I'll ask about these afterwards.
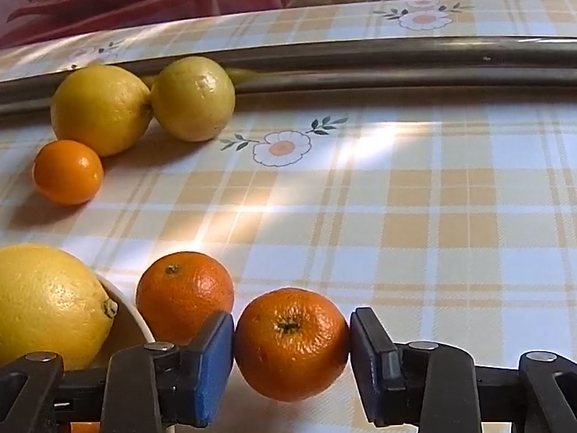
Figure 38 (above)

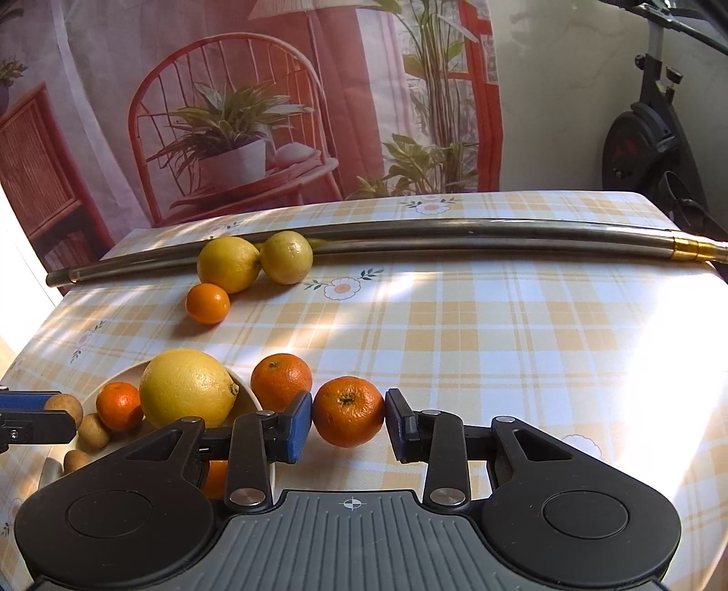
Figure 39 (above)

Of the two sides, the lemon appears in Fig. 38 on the left.
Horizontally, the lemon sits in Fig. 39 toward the left.
